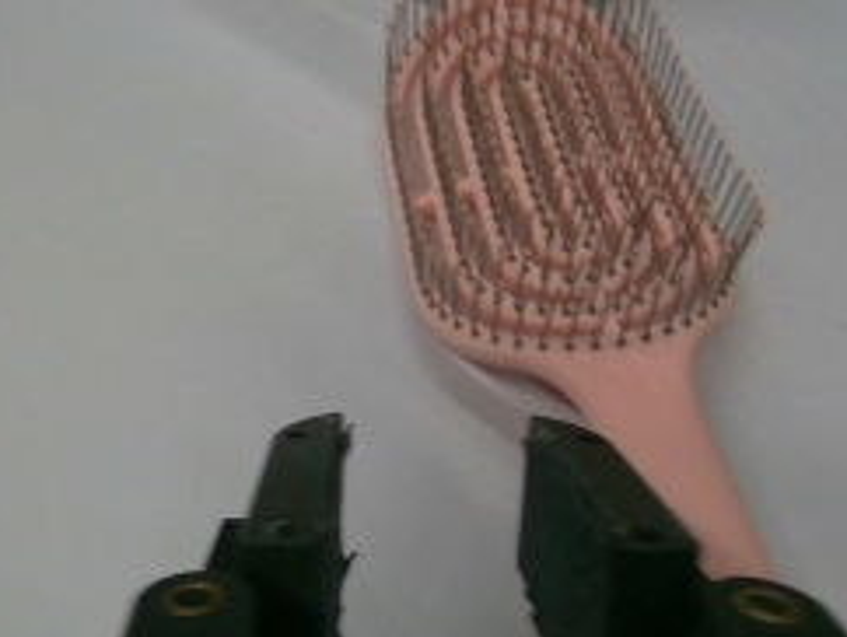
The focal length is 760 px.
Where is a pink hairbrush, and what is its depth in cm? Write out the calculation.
Position in the image: (579, 211)
Edge pixels: (414, 292), (729, 285)
Size in pixels = √((729 − 414)² + (292 − 285)²) = 315 px
Real size ≈ 6.5 cm
Depth = focal length × real size / size in pixels = 760 × 6.5 / 315 = 15.7 cm
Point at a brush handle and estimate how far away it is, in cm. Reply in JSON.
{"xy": [631, 393], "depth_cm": 13.6}
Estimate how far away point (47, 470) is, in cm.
16.8
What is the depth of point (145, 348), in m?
0.181
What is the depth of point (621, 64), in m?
0.194
